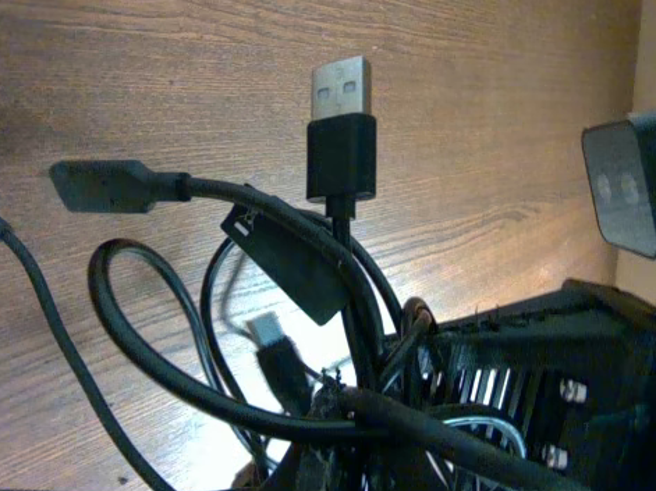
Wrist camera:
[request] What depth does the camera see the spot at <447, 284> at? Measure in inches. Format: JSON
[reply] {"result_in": 16.6}
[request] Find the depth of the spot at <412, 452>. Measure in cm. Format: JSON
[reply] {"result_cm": 6.5}
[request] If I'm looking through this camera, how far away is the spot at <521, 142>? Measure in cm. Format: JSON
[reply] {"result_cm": 47.8}
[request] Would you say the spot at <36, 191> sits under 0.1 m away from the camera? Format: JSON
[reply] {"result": false}
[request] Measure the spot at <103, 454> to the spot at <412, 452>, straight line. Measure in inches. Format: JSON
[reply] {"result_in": 8.8}
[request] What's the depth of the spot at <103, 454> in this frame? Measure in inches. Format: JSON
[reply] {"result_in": 9.2}
